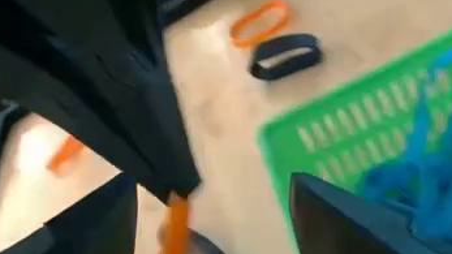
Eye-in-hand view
Suppose you drive the end effector forward by 0.2m. Would you still come up short of the green basket near [340, 133]?
No
Quick one: lateral offset from the jaws to the green basket near [340, 133] in metres? Round it. Use a full sentence.
The left/right displacement of the green basket near [340, 133] relative to the tool tip is 0.07m to the right.
